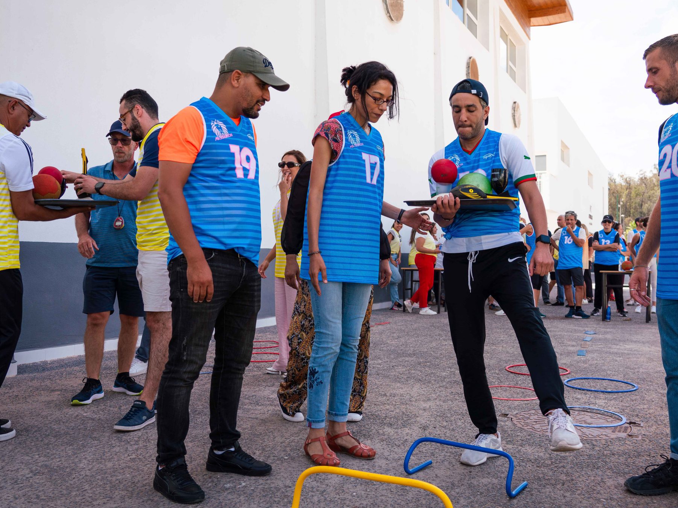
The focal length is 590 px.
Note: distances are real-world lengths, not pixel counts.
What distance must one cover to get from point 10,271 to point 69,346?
266cm

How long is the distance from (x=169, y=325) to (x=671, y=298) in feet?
9.11

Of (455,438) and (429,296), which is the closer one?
(455,438)

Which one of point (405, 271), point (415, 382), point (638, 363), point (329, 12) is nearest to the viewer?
point (415, 382)

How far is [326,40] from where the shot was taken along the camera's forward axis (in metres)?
9.55

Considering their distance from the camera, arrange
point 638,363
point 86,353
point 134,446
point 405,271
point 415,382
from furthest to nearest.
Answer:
point 405,271 → point 638,363 → point 415,382 → point 86,353 → point 134,446

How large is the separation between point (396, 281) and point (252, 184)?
353 inches

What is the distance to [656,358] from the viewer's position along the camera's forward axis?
6132 mm

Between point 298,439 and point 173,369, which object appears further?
point 298,439

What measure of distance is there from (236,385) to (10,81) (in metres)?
2.43

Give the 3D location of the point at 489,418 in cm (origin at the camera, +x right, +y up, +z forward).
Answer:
(78, -85, 301)

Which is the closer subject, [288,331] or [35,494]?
[35,494]

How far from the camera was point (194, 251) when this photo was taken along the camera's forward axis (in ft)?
8.12

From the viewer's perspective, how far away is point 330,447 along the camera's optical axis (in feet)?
10.1

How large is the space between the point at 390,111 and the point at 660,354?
510cm

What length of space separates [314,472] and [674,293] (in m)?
1.75

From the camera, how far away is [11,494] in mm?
2635

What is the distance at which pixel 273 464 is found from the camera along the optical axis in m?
2.97

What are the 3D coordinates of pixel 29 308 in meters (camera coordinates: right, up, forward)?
(-2.82, -0.50, 5.60)

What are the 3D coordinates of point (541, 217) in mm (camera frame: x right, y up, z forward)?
(1010, 181, 2875)

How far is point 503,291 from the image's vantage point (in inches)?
114

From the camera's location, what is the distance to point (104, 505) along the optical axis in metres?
2.51

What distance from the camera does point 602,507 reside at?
2.40 metres
